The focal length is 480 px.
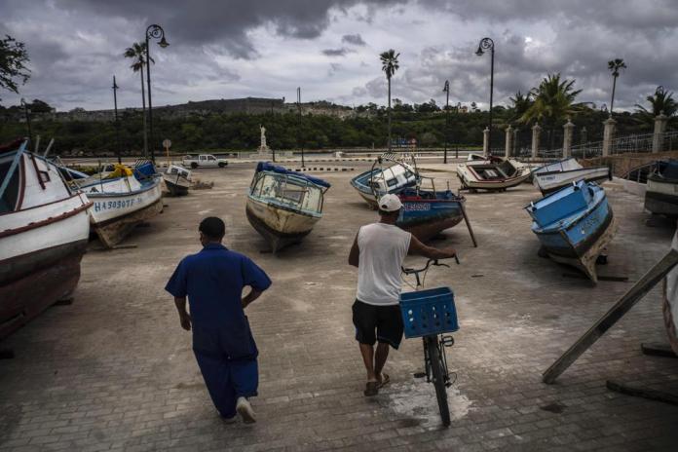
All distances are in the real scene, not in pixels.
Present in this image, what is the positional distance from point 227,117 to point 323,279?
7142 cm

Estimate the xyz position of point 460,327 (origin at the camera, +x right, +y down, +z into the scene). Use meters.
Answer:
(1.67, 1.40, 6.60)

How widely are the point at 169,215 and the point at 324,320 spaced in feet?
38.8

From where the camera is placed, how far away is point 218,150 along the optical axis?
223ft

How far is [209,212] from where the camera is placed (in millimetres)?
17500

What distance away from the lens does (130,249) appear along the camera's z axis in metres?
12.0

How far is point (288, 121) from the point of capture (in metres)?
78.2

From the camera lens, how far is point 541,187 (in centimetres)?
1800

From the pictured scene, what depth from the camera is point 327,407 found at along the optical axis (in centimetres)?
450

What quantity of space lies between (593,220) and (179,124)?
76.7m

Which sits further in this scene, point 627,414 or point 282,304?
point 282,304

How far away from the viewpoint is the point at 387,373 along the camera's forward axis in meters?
5.17

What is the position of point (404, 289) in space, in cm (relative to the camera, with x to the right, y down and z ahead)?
(114, 111, 831)

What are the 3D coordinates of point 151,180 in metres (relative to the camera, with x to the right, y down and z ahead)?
(-6.27, -1.51, 16.03)

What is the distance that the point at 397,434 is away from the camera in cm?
404

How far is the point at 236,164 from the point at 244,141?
2524 centimetres

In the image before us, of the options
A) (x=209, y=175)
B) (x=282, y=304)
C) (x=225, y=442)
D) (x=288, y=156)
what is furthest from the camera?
(x=288, y=156)

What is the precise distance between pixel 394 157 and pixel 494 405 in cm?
1234

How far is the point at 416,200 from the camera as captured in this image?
1148 cm

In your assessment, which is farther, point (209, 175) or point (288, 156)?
point (288, 156)

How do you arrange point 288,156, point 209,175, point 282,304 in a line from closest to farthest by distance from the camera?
point 282,304
point 209,175
point 288,156

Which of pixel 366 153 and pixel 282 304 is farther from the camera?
pixel 366 153

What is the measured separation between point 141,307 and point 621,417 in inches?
260
